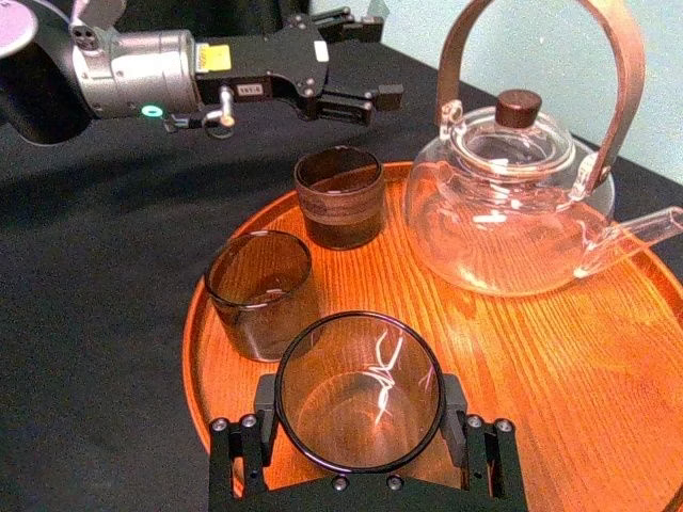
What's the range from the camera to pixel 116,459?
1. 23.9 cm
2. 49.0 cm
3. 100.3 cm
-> 1
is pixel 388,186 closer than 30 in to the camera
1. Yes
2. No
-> 1
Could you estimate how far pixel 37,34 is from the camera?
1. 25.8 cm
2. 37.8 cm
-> 1
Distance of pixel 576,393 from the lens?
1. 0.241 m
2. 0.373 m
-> 1
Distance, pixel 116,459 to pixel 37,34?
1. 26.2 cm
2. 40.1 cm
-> 1
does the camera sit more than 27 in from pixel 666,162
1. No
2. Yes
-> 1
